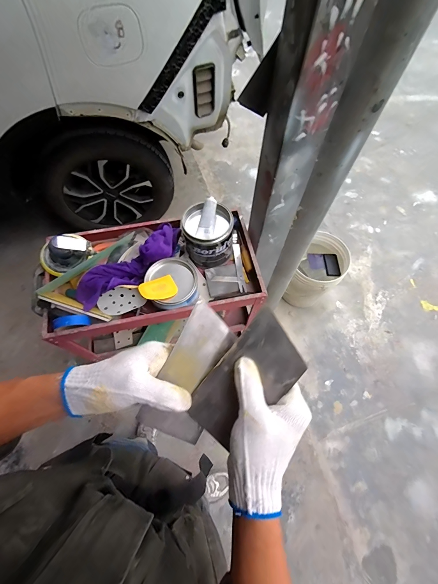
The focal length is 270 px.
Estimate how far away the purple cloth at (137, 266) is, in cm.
82.6
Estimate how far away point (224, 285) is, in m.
0.872
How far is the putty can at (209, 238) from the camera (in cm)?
86.2
